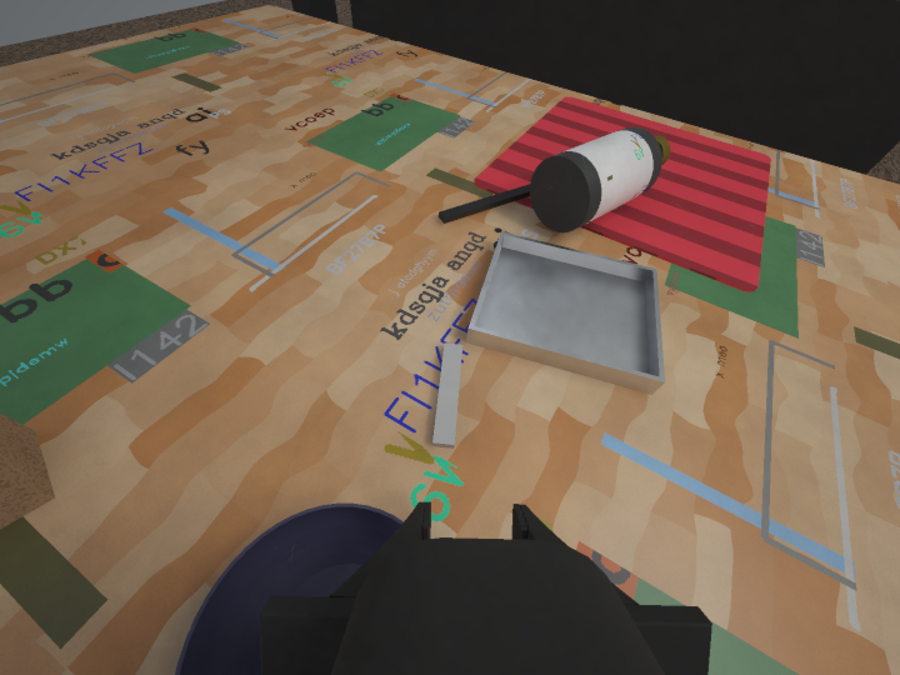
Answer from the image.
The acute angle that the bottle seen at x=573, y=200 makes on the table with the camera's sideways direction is 38 degrees.
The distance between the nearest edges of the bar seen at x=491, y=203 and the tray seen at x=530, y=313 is 5 cm.
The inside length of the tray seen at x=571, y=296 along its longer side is 12 cm.
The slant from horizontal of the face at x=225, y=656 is 53 degrees.
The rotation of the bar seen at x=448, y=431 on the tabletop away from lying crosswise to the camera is 85 degrees.
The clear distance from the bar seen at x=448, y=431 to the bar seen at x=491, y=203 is 13 cm.
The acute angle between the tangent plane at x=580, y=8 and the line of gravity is 0 degrees.
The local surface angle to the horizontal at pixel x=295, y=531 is 67 degrees.
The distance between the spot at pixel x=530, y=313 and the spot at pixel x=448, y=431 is 11 cm.
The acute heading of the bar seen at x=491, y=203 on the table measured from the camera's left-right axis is 32 degrees.
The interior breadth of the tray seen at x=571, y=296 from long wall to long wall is 10 cm.
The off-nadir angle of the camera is 37 degrees.
